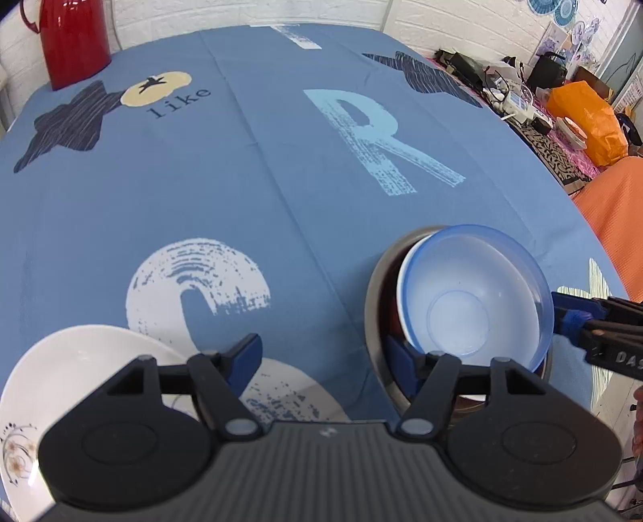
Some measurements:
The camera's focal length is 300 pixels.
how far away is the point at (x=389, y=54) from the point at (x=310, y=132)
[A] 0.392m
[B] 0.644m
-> A
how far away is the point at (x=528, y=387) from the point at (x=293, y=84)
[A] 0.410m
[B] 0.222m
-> A
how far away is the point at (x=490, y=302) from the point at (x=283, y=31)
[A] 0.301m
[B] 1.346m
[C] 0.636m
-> C
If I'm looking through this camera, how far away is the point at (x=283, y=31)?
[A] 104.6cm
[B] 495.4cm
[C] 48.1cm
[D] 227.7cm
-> C
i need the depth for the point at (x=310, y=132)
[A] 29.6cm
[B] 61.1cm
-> A
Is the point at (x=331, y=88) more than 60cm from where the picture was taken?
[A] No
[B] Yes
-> A
